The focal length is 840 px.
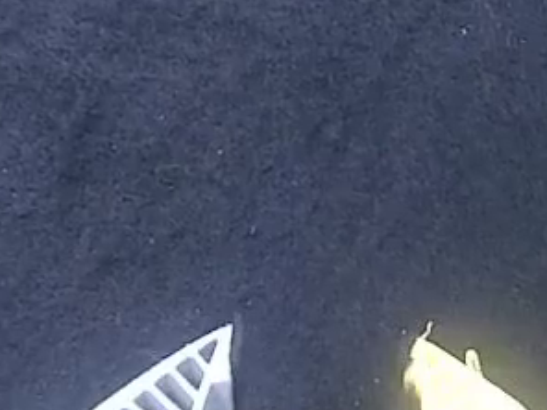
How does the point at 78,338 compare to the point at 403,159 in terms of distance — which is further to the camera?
the point at 403,159

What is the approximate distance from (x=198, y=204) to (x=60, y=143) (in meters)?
0.034

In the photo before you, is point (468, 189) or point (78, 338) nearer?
point (78, 338)

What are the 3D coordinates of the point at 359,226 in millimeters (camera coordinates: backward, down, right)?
(-198, 5, 20)

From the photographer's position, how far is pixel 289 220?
0.642 ft

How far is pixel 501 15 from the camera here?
232 mm

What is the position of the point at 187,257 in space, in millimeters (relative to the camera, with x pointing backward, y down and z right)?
(-188, 12, -19)

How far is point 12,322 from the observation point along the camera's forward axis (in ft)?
0.582

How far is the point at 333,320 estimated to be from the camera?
18.8 cm

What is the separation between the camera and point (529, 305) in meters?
0.196

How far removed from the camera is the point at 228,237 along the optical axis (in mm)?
192

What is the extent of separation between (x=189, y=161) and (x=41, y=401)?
0.062 m

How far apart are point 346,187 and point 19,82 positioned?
79 mm

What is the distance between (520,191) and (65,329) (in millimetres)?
114

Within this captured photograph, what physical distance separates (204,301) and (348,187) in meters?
0.045

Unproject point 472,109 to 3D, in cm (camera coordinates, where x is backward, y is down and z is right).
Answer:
(-21.7, -2.5, 5.2)

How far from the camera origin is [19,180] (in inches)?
7.48

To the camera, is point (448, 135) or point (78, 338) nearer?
point (78, 338)

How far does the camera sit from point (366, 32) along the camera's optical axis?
8.75 inches

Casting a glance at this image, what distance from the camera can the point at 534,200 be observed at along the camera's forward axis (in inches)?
8.22

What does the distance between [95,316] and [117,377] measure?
0.014m
